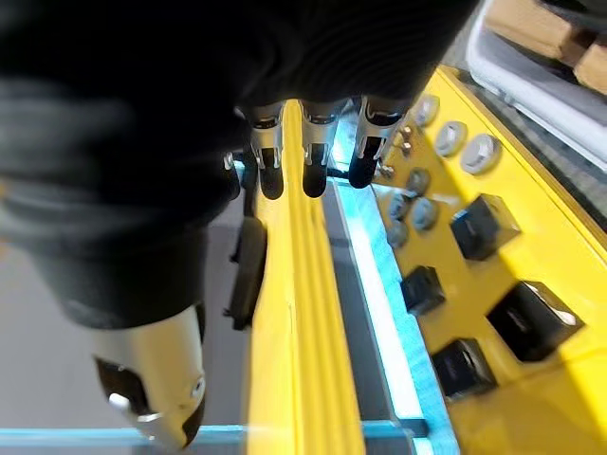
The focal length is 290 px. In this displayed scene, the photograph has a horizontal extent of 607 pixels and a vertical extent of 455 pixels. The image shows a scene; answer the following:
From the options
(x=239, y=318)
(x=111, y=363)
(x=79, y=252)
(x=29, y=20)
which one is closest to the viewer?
(x=29, y=20)

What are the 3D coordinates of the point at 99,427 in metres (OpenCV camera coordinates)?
(-0.537, 0.527, 0.785)

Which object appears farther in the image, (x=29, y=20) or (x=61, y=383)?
(x=61, y=383)

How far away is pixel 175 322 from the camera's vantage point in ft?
0.332

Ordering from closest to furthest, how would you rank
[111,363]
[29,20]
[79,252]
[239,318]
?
[29,20] → [79,252] → [111,363] → [239,318]

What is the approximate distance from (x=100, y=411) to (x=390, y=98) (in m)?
1.069

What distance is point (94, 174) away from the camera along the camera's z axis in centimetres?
5.8

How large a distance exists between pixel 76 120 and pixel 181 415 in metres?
0.188

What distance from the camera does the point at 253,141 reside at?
0.429ft

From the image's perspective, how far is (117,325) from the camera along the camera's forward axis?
0.092 metres

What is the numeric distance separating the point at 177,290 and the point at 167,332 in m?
0.024

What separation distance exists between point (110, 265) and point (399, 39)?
0.088 meters

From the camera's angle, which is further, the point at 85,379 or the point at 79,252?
the point at 85,379

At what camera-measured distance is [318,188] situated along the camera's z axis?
0.614 ft

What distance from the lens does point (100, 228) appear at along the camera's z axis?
65 millimetres

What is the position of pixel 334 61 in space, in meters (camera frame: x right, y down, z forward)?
(0.010, -0.043, 0.070)

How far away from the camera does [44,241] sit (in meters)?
0.065

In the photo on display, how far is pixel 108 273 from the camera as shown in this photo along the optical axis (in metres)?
0.075

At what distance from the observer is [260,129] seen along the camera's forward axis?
0.126 m

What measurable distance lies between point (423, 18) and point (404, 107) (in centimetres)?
3.6

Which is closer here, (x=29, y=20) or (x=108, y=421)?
(x=29, y=20)

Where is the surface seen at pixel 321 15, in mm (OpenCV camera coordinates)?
(6, -46, 60)

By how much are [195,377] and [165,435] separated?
3.47 inches
